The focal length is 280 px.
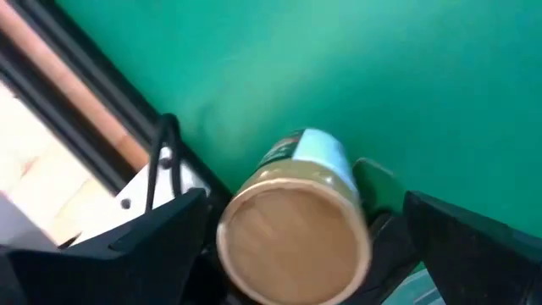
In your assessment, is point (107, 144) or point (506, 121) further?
point (107, 144)

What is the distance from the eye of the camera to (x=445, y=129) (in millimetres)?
188

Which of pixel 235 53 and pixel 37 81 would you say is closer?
pixel 235 53

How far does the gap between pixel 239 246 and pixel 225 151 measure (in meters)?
0.125

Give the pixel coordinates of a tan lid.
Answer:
[291, 233]

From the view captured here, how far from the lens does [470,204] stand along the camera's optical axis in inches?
7.83

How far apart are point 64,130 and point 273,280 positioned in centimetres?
21.5

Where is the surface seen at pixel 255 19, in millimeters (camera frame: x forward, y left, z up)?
(191, 13, 95)

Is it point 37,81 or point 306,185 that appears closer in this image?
point 306,185

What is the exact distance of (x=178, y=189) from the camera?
0.190 m

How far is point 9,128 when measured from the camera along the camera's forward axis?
0.246 m

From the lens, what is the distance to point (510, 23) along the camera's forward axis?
16.5cm

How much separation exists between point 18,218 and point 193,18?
26.8 centimetres

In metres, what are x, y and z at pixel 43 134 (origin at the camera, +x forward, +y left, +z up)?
(0.242, 0.205, 0.019)

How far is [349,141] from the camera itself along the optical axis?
0.662 feet

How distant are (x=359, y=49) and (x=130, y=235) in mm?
175

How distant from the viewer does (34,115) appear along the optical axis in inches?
8.64

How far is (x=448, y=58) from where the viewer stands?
176mm
